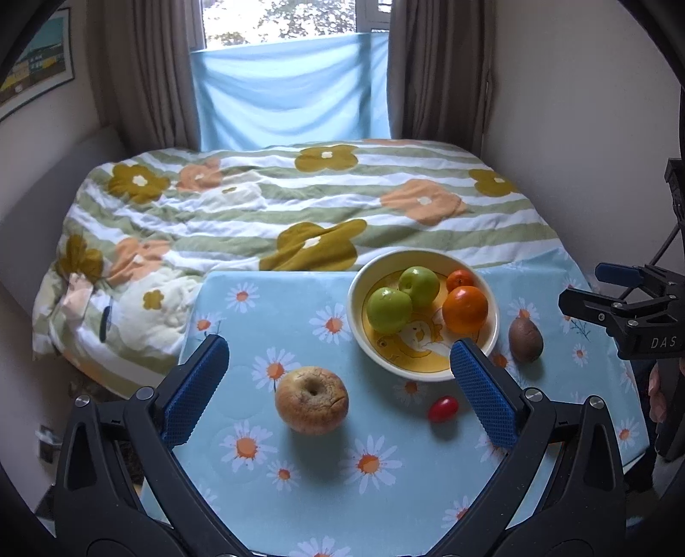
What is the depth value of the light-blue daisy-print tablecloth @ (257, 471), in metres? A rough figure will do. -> I'd say 0.20 metres.
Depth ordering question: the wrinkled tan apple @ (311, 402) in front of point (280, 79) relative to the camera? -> yep
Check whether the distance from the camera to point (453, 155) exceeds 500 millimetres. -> yep
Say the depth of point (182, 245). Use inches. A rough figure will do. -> I'd say 30 inches.
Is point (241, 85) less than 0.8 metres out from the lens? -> nope
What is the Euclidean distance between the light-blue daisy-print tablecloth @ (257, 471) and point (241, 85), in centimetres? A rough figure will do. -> It comes to 161 centimetres.
